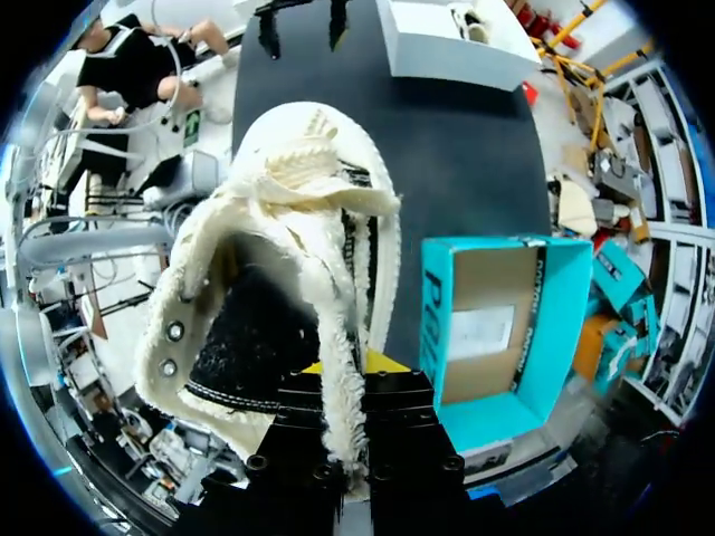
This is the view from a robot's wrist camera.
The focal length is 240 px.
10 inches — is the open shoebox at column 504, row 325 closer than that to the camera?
no
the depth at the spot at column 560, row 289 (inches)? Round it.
Estimated at 13 inches.
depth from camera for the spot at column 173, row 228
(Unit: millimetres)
Roughly 821 millimetres from the viewpoint.
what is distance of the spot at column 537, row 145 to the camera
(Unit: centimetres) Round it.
Its depth is about 37 centimetres.
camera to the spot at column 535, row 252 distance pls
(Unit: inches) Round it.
Approximately 16 inches.
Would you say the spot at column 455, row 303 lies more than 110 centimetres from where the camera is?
no
